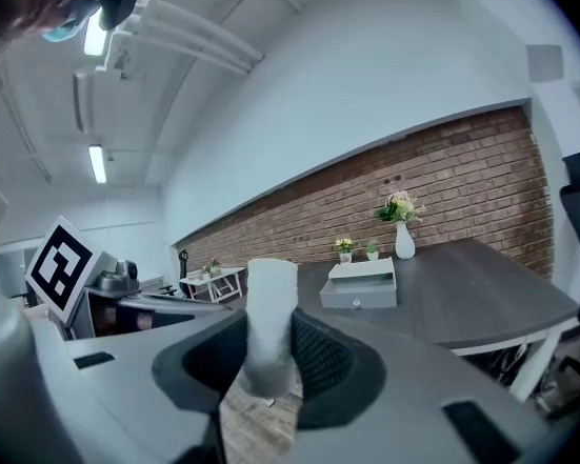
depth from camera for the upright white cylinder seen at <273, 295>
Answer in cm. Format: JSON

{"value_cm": 9.9}

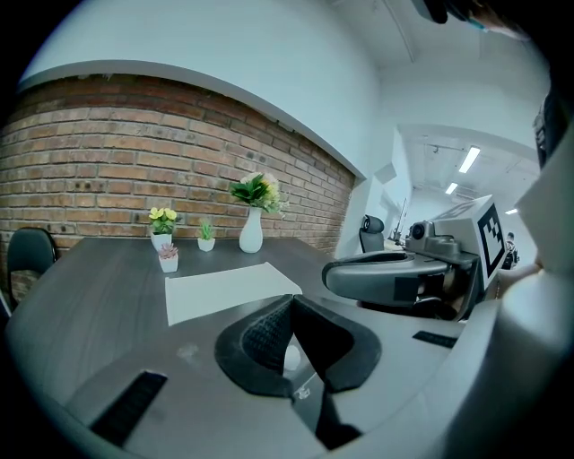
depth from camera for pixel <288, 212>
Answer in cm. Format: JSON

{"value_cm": 88.2}

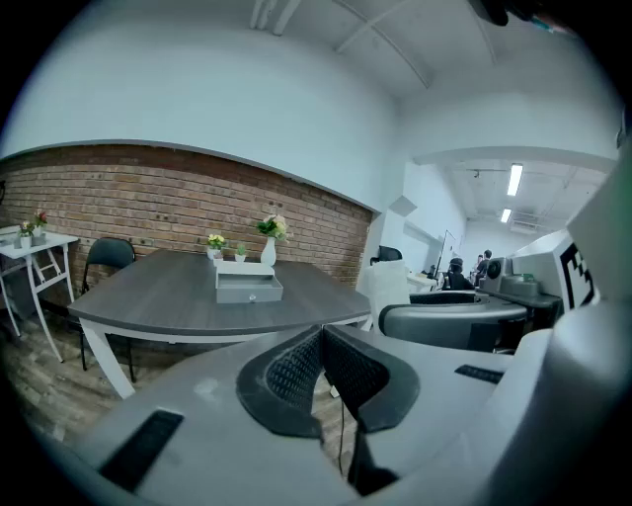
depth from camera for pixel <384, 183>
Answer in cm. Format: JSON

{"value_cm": 149.6}

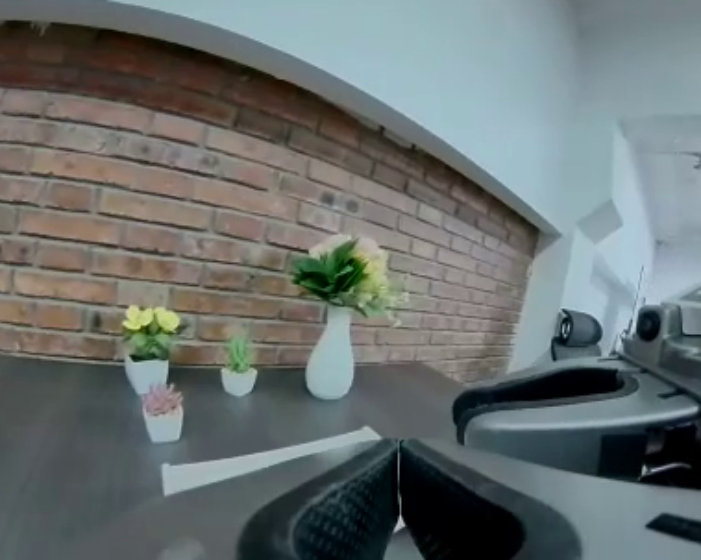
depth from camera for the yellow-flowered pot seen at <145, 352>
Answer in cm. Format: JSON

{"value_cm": 42.1}

